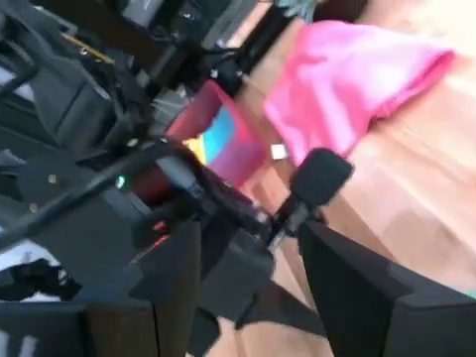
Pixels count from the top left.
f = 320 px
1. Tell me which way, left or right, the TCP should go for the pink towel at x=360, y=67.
Confirmed: right.
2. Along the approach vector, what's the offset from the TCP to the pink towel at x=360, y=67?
10.2 inches or so.
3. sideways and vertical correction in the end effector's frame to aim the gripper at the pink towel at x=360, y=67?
It's 5.2 inches to the right and 1.9 inches up.
